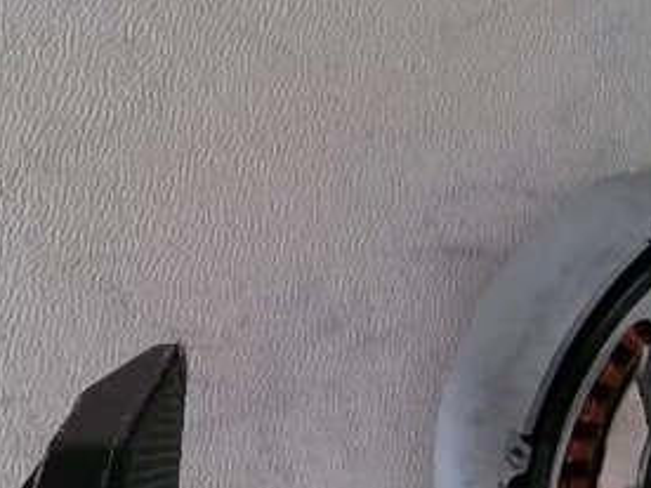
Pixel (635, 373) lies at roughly 4.9in from the camera.
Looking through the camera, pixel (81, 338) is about 4.8in away.
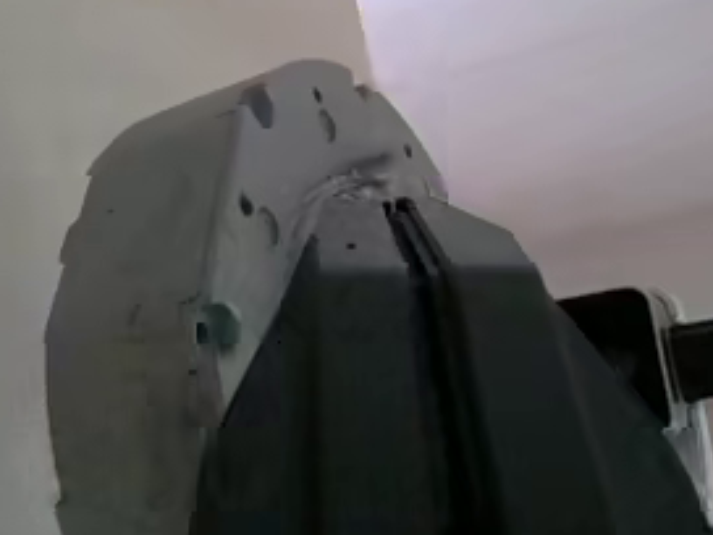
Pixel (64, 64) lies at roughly 10.2in from the camera.
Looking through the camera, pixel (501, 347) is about 2.7in away.
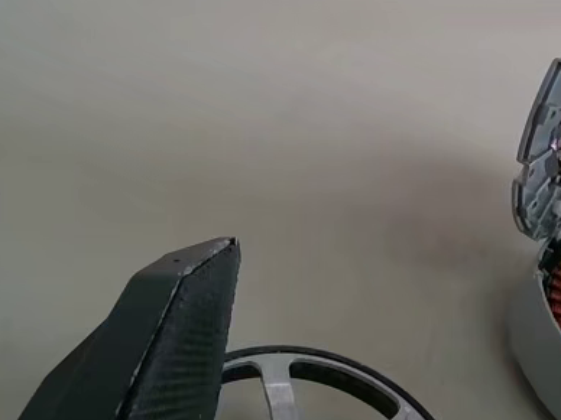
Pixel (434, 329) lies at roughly 7.3in from the camera.
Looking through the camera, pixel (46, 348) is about 6.2in away.
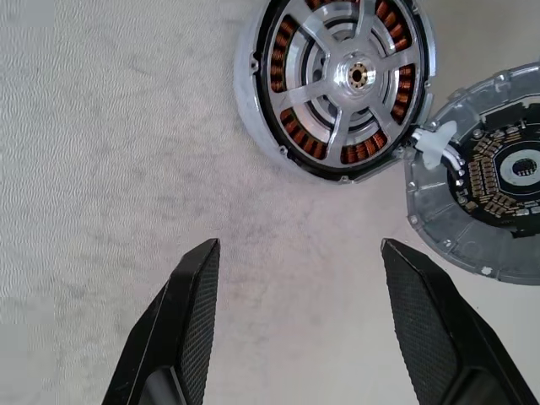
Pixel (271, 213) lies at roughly 6.6in from the camera.
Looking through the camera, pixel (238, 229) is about 6.4in away.
